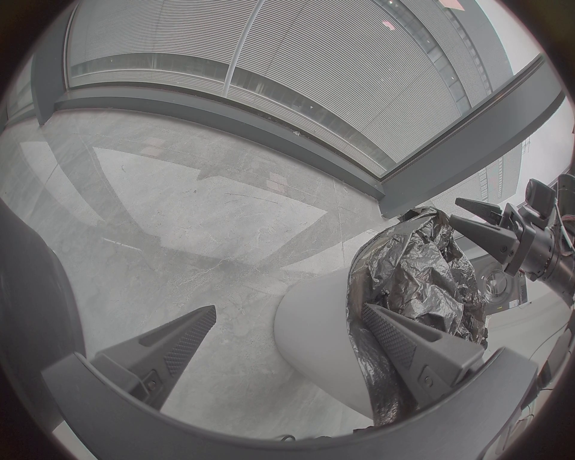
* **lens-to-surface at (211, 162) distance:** 30.5 centimeters
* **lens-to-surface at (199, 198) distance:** 26.8 centimeters
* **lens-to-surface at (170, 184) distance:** 24.7 centimeters
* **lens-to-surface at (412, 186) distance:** 45.9 centimeters
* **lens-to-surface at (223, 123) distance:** 33.5 centimeters
